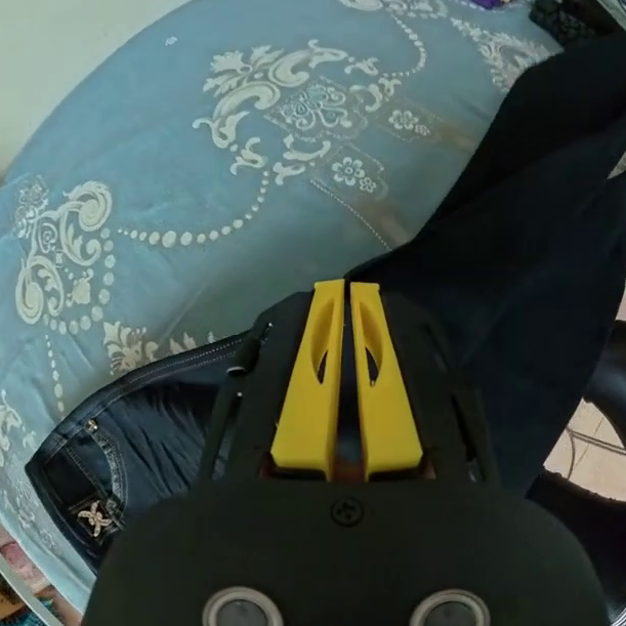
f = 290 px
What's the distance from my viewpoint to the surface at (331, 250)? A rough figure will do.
It's roughly 279 mm from the lens.

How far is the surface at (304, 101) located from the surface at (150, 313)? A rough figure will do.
Looks like 304 mm.

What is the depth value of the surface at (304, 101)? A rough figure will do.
About 298 mm from the camera.

